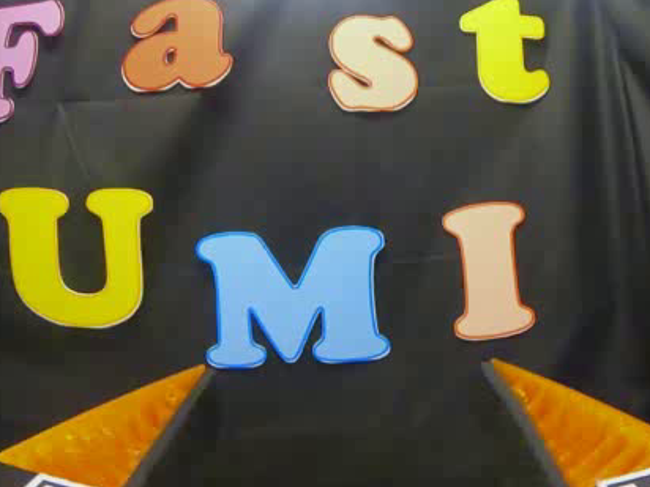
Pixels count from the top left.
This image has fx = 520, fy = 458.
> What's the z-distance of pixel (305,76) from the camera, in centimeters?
It's 95.8 centimeters away.
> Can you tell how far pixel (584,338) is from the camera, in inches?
37.4 inches or so.
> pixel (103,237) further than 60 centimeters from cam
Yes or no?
Yes.
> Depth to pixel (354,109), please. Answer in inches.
Its depth is about 37.7 inches.
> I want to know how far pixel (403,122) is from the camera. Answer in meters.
0.969 meters.
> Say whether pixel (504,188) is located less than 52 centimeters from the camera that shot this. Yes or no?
No.
